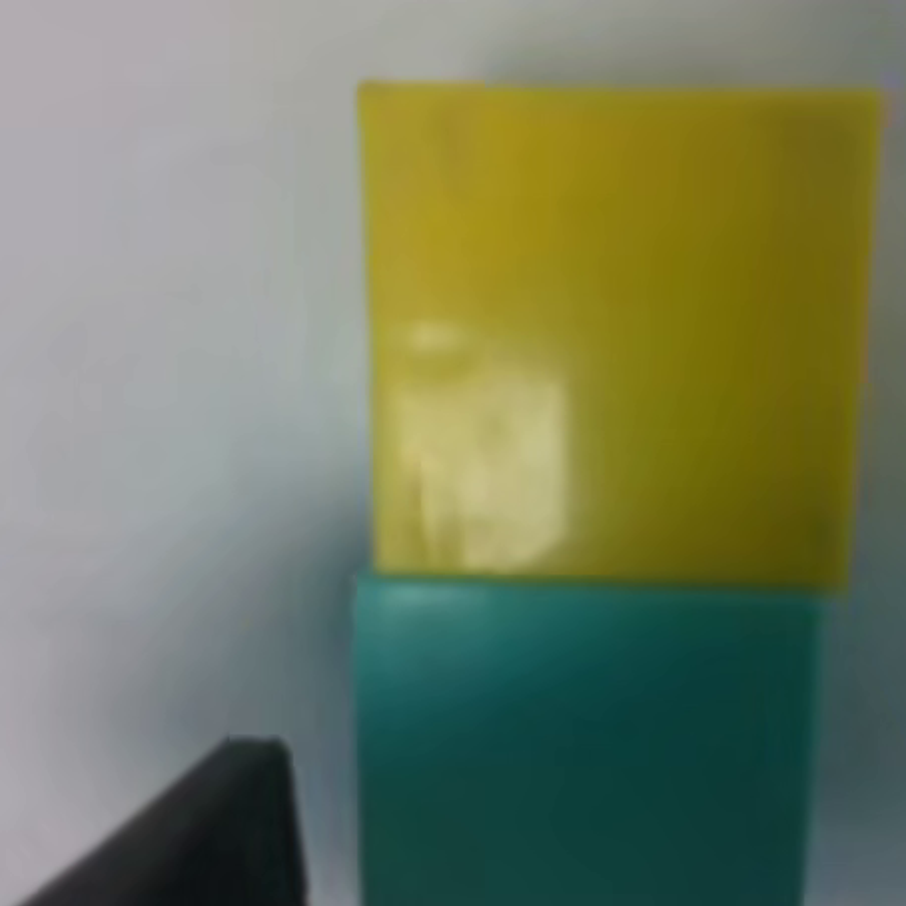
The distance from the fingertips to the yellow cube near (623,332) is 4.6 cm.
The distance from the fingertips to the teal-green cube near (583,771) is 1.4 cm.
